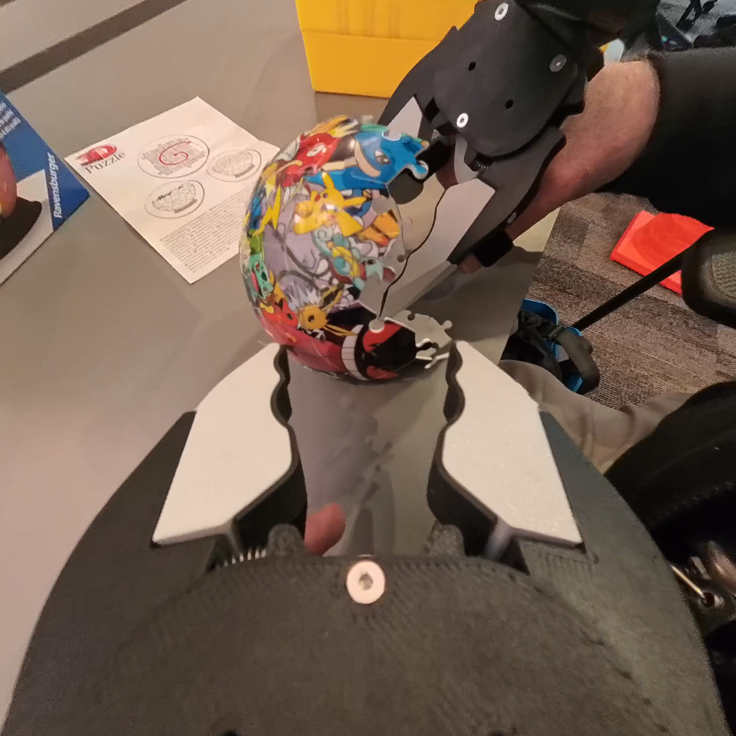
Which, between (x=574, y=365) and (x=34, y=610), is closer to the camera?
(x=34, y=610)

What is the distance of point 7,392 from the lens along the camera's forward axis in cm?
20.1

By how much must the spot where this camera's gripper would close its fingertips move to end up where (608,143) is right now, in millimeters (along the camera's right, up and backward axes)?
(128, 110, -22)

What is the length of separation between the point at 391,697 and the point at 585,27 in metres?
0.219

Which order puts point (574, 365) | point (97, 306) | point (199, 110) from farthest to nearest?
1. point (574, 365)
2. point (199, 110)
3. point (97, 306)

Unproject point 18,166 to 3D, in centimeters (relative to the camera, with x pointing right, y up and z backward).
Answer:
(-25.3, 14.6, -22.3)

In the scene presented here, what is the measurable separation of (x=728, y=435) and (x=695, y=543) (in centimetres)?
6.2

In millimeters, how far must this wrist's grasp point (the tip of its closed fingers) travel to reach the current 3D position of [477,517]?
92

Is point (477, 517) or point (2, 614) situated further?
point (2, 614)

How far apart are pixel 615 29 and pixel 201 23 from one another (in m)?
0.525

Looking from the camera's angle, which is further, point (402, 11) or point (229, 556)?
point (402, 11)

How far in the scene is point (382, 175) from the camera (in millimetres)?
115

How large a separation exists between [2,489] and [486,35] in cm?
35.2

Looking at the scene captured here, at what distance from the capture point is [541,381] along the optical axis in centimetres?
27.1

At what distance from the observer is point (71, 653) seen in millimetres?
45

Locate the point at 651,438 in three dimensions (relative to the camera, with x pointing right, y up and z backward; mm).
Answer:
(175, -44, -191)

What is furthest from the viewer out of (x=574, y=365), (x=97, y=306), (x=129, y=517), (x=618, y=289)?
(x=618, y=289)

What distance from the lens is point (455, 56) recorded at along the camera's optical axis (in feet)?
0.512

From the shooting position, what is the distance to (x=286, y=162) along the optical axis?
126mm

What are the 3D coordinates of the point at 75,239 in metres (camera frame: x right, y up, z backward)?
(-0.240, 0.106, -0.254)

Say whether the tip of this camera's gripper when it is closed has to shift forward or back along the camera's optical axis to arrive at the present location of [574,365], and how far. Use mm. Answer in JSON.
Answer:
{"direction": "forward", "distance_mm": 504}

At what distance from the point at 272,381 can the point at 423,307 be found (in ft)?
0.528

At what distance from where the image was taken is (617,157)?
17.1 cm

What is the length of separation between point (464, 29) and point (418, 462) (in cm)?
22.8

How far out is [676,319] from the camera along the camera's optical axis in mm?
1072

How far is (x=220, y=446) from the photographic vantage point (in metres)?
0.077

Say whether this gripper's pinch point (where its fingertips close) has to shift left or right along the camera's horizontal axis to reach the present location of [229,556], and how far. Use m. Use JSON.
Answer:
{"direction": "left", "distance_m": 0.028}
